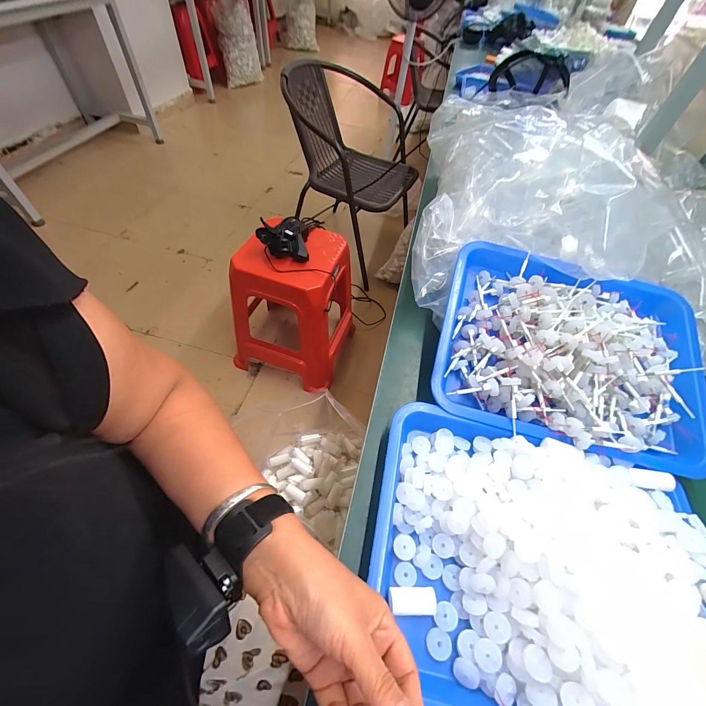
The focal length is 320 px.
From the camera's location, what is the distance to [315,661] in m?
0.231

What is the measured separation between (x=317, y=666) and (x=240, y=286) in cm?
91.4

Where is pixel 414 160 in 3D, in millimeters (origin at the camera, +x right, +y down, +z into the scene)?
(436, -1362, 2303)

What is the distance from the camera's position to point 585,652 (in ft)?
0.818

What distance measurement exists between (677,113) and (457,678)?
102.0 cm

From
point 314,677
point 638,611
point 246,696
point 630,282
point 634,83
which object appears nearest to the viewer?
point 314,677

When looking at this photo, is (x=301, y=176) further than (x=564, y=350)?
Yes

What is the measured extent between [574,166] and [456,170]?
0.698 ft

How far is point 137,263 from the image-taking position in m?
1.688

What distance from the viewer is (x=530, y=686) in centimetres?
25.1

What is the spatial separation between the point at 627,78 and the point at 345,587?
122.0cm

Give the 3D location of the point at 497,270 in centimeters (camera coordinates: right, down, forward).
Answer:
(21.6, -12.4, 48.7)

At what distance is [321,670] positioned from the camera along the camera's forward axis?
9.07 inches

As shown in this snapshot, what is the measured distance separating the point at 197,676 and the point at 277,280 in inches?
31.34

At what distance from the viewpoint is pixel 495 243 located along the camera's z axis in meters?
0.478

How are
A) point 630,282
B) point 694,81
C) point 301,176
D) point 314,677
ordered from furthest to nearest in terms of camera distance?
1. point 301,176
2. point 694,81
3. point 630,282
4. point 314,677

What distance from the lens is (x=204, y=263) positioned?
162.6 cm

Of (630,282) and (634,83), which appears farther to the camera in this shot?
(634,83)

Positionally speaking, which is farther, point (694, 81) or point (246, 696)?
point (694, 81)

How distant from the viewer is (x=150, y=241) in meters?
1.687

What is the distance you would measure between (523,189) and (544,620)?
49.3 cm

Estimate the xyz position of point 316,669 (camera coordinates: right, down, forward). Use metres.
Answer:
(-0.026, 0.225, 0.231)

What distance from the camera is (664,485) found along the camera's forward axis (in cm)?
35.2
